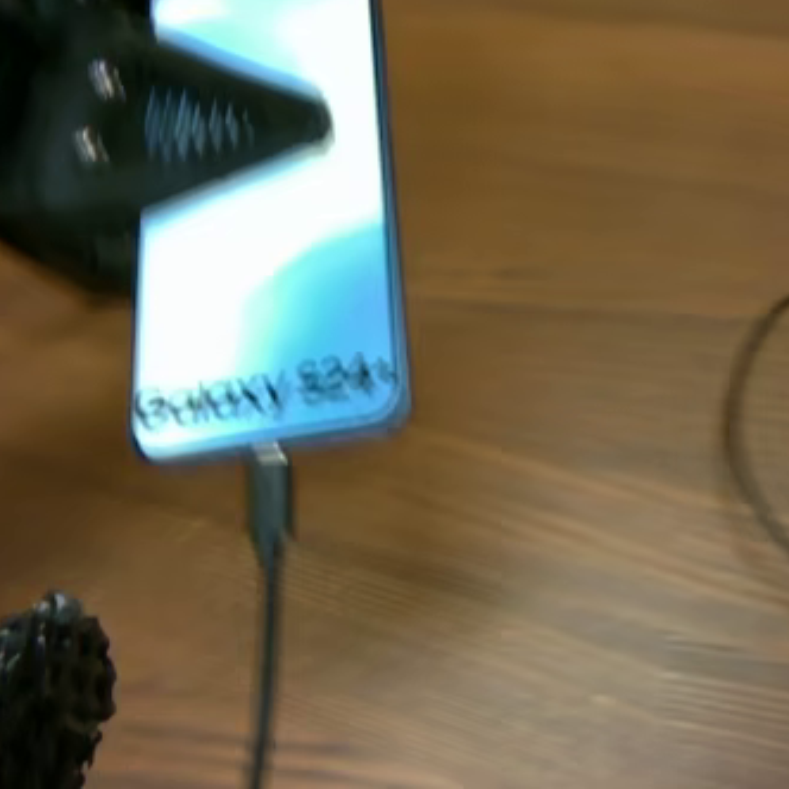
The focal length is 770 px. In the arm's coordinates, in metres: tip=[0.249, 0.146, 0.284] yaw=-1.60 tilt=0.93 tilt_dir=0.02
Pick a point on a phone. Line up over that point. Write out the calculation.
Phone: at (272, 326)
Spot straight below the gripper: (540, 740)
Gap right in the image: about -0.065 m
Gap up in the image: about 0.091 m
Image right, in the arm's axes = (cos(yaw), sin(yaw)) = (cos(-1.60), sin(-1.60)) = (-0.029, -1.000)
Image up, in the arm's axes = (-sin(yaw), cos(yaw)) = (1.000, -0.029)
Move = gap right * image right + gap up * image up = -0.065 * (-0.029, -1.000) + 0.091 * (1.000, -0.029) = (0.093, 0.062) m
Goal = tip + move = (0.249, 0.146) + (0.093, 0.062) = (0.342, 0.208) m
Length of the move = sqrt(0.093^2 + 0.062^2) = 0.112 m
Lined up to begin with (within 0.02 m)? 0.112 >= 0.02, so no
